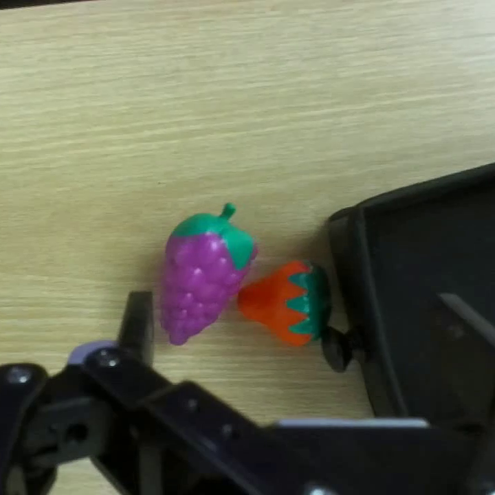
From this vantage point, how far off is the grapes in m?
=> about 0.243 m
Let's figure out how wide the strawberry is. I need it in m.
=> about 0.041 m
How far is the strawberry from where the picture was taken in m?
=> about 0.257 m
